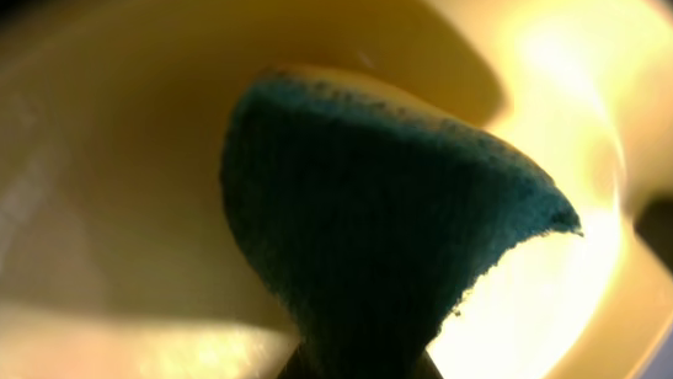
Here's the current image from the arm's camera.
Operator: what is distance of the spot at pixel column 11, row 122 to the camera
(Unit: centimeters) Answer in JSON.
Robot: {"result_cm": 7.0}
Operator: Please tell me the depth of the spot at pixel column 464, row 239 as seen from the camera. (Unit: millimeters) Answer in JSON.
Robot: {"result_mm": 70}
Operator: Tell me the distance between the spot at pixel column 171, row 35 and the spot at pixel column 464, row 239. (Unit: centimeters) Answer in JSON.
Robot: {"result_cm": 6.2}
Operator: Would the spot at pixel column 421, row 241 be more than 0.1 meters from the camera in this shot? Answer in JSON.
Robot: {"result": false}
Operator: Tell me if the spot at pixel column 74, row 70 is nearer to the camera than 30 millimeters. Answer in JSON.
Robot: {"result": false}
